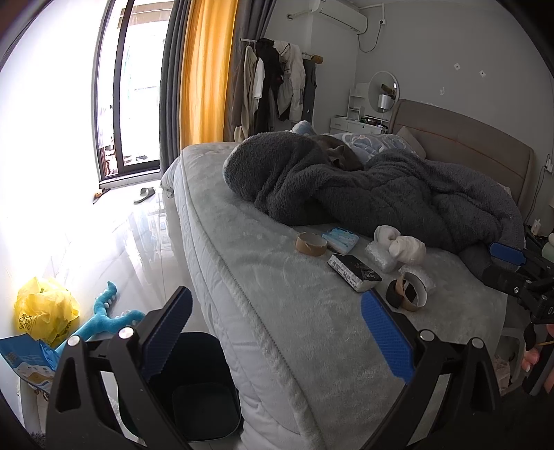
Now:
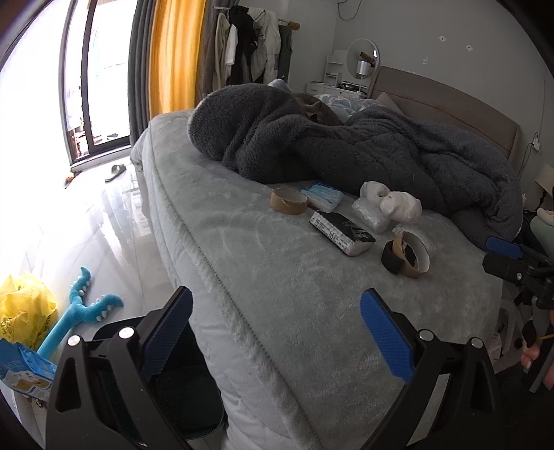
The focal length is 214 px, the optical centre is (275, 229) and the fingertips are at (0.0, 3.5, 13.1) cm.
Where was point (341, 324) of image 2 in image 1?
[346, 345]
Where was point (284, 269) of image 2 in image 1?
[304, 302]
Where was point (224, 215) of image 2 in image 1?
[257, 254]
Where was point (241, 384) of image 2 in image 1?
[263, 389]
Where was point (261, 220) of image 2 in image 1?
[288, 261]
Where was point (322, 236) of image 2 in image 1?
[337, 275]
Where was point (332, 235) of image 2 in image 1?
[345, 275]
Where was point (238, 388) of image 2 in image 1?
[260, 393]
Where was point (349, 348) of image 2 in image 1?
[350, 364]
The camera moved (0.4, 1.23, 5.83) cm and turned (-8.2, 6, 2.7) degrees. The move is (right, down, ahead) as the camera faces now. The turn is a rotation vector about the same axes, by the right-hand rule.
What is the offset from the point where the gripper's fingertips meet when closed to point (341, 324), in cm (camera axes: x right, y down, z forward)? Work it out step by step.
In image 1: (346, 345)
Lens distortion: too large to triangulate
Estimated depth: about 16.3 cm
Right of the camera: about 5.6 cm
Down from the camera: about 8.1 cm
From the fingertips = (right, down, depth) - fingertips = (5.6, 8.1, 16.3) - (0.0, 3.5, 13.1) = (5.6, 4.6, 3.2) cm
Is that point where the fingertips would close? no
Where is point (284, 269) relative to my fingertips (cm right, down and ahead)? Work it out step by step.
In image 1: (304, 302)
Lens distortion: small
Corrected for the turn = (304, 302) rotated by (8.2, -6, -2.7) degrees = (283, 268)
Disparity in x = 283 - 284 = -1 px, too small to triangulate
Estimated depth: about 21.0 cm
Right of the camera = (x - centre x) * depth / focal length = (284 - 275) * 21.0 / 214 = 0.9 cm
Down from the camera = (y - centre y) * depth / focal length = (269 - 229) * 21.0 / 214 = 3.9 cm
From the fingertips = (right, down, depth) - fingertips = (0.9, 3.9, 21.0) - (0.0, 3.5, 13.1) = (0.9, 0.4, 7.9) cm
Is that point where the fingertips would close? no
